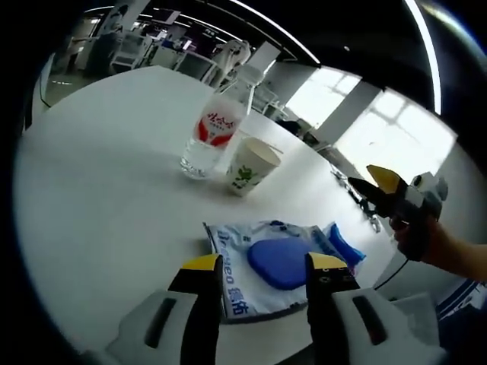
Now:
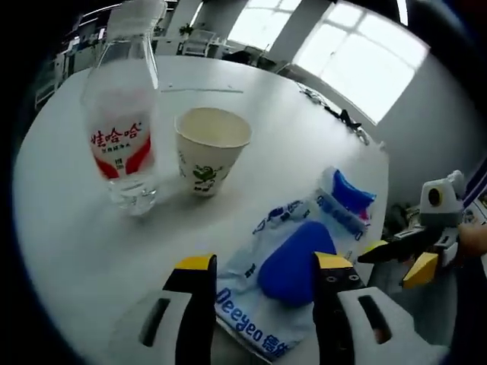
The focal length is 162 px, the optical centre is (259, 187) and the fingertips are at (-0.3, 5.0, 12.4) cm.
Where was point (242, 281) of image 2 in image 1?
[239, 240]
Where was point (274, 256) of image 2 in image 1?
[266, 241]
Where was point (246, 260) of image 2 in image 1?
[247, 232]
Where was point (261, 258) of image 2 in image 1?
[256, 238]
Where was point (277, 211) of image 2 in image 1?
[278, 222]
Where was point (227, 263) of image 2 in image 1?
[234, 223]
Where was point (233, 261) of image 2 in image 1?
[239, 225]
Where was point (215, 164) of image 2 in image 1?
[254, 170]
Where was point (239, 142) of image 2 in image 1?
[274, 162]
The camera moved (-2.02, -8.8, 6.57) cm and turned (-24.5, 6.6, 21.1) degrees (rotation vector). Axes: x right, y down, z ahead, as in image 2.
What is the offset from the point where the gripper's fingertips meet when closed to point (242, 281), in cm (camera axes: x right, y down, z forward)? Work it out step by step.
In image 1: (239, 240)
Lens distortion: too large to triangulate
Depth ≈ 12.0 cm
Right of the camera ≈ -1.4 cm
Down from the camera ≈ 7.9 cm
From the fingertips = (right, down, depth) - fingertips = (-1.4, 7.9, 12.0) - (-0.3, 5.0, 12.4) = (-1.1, 2.9, -0.4) cm
Between the fingers? no
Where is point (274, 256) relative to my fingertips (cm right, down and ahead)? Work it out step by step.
In image 1: (266, 241)
Lens distortion: small
Corrected for the turn = (266, 241) rotated by (24.5, -6.6, -21.1) degrees = (253, 169)
Disparity in y = 169 - 256 = -87 px
Pixels from centre = 169 - 187 = -18 px
Depth = (focal length * move down - pixels from centre * move ahead) / disparity = (162 * (-8.8) - (-18) * 6.57) / (-87) = (-1425.6 - (-118.26)) / (-87) = -1307.34 / (-87) = 15.0 cm
Right of the camera ≈ 1.5 cm
Down from the camera ≈ 6.9 cm
From the fingertips = (right, down, depth) - fingertips = (1.5, 6.9, 15.0) - (-0.3, 5.0, 12.4) = (1.8, 1.9, 2.6) cm
Between the fingers? no
